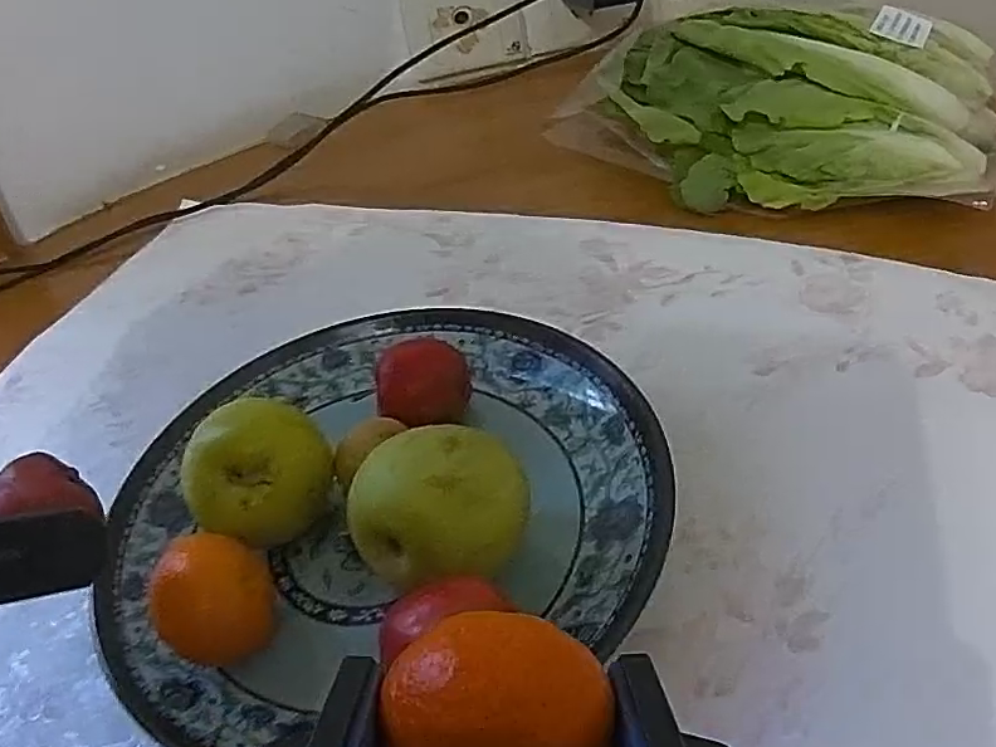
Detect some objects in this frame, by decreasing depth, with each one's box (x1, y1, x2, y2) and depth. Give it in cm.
green apple: [335, 416, 407, 490], 21.7 cm
green apple: [181, 396, 333, 548], 20.1 cm
green apple: [346, 425, 529, 592], 18.2 cm

